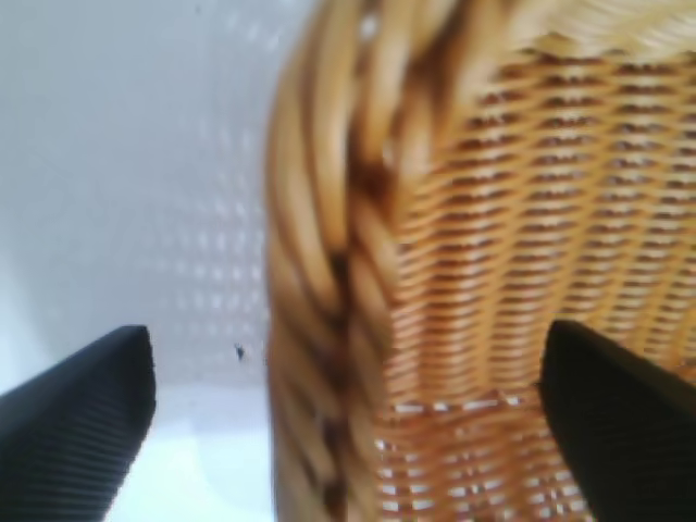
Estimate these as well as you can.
viewer distance to pixel (190, 59) (cm):
16.9
pixel (27, 245) distance to camera (cm):
18.5
proximity winner pixel (107, 483) vs pixel (148, 255):
pixel (107, 483)
pixel (12, 410) distance from viewpoint (cm):
8.3
